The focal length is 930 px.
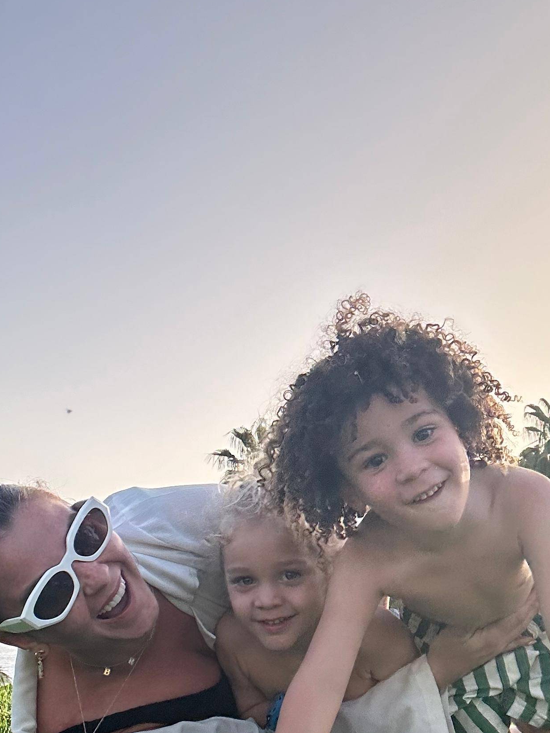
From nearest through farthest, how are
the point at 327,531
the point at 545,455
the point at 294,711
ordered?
the point at 294,711 < the point at 327,531 < the point at 545,455

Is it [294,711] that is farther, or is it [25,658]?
[25,658]

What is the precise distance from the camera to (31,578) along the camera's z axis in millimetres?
3747

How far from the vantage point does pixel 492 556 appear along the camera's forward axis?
3820 mm

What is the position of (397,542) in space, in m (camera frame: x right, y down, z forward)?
(0.49, 0.71, 3.69)

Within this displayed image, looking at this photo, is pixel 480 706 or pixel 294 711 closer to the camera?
pixel 294 711

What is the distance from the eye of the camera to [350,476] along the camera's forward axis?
12.3 feet

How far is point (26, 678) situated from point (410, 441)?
2168 mm

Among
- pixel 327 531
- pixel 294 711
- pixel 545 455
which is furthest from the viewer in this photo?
pixel 545 455

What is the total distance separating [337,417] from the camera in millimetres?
3826

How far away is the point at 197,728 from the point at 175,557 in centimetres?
76

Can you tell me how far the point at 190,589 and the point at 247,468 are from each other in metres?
0.65

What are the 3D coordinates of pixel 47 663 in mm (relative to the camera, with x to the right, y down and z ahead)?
(-1077, 1411, 4338)

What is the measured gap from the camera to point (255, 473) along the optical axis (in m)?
4.33

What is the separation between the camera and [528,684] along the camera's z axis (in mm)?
4134

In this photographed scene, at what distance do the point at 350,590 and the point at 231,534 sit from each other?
67 centimetres

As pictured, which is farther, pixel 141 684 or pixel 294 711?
pixel 141 684

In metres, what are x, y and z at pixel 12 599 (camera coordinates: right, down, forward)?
(-1.08, 0.96, 3.79)

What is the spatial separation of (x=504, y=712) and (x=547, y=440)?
1271 inches

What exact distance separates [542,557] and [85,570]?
1.84 meters

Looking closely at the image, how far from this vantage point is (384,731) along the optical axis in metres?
3.89

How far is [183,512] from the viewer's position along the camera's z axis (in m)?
4.38

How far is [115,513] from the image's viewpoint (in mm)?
4788
